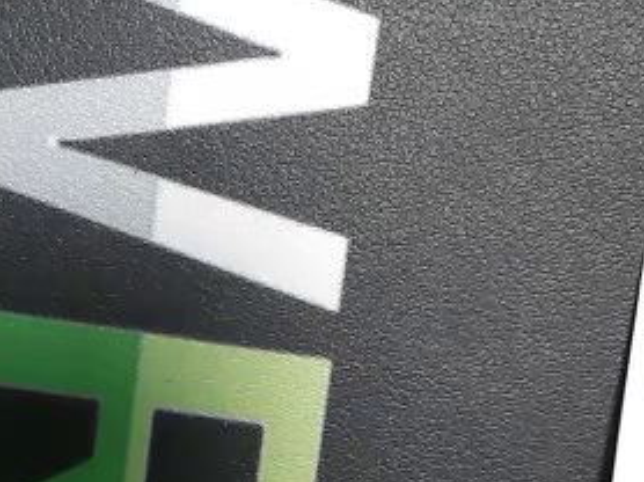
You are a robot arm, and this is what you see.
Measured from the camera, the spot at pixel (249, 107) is 3.1 inches away.
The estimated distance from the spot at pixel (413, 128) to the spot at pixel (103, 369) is 1.6 inches.
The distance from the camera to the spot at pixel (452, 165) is 3.2 inches.
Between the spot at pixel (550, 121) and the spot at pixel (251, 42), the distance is 1.2 inches.
